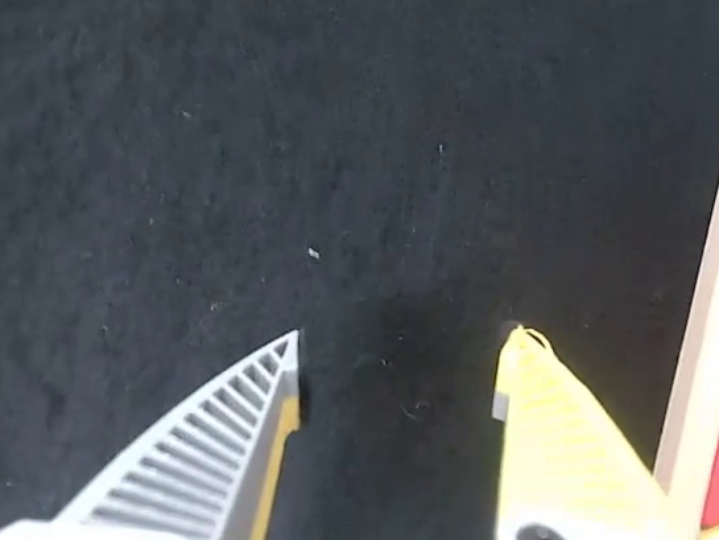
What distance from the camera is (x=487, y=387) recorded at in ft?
0.543

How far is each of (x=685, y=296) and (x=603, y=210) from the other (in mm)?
33

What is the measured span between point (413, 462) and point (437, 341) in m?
0.033

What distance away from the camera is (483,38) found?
180 mm

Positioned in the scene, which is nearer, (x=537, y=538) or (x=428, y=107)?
(x=537, y=538)

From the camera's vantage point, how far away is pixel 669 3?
0.185m

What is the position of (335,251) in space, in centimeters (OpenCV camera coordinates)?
(-0.7, -0.5, 16.8)

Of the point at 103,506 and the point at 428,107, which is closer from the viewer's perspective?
the point at 103,506

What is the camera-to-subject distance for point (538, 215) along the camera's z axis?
17.4 centimetres

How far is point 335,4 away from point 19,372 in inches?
5.42

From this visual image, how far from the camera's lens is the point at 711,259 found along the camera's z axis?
16.9 cm

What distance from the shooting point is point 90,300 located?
0.533 ft

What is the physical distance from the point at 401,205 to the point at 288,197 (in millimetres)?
32

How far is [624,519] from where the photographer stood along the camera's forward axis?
0.081m

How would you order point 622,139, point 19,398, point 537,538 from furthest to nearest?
point 622,139 → point 19,398 → point 537,538

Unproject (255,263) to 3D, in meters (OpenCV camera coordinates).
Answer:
(-0.029, -0.002, 0.166)

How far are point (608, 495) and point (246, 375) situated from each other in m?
0.063

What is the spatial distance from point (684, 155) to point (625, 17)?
0.148 ft

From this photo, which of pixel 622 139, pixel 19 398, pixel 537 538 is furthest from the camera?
pixel 622 139

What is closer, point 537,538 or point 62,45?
point 537,538

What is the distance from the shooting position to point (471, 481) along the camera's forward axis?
162 millimetres

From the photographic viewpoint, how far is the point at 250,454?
9.5cm

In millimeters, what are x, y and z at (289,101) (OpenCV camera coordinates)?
(-20, -49, 174)
